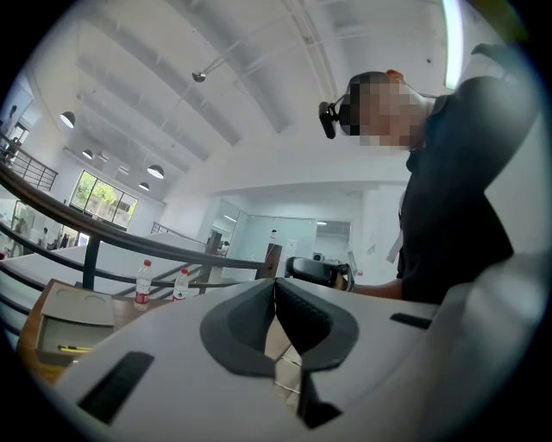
how far away is the surface at 239,228 from the camera in this shot
Give it in centimetres. Roughly is fine. Don't use digits.

Four hundred fifty-four centimetres

depth of the surface at 173,221
Give it in centimetres. Roughly is fine. Don't use digits.

Four hundred eighteen centimetres

Tell me how far into the scene the surface at 266,151 sits, measured from the camera. Give it in centimetres. Roughly is fine. Don't use digits.

Two hundred forty-nine centimetres

Need to know if the surface at 376,213 is further from the camera than the surface at 214,115. (yes/no)

No

does the camera sit more than 100 centimetres from the surface at 232,135
(yes/no)

Yes

Is the surface at 396,214 in excess of 80 centimetres from the lens? (yes/no)

Yes

Quick check: how far is the surface at 173,221 from the surface at 396,214? Give it in centimetres. Roughly is fine. Don't use digits.

Five hundred ninety-six centimetres

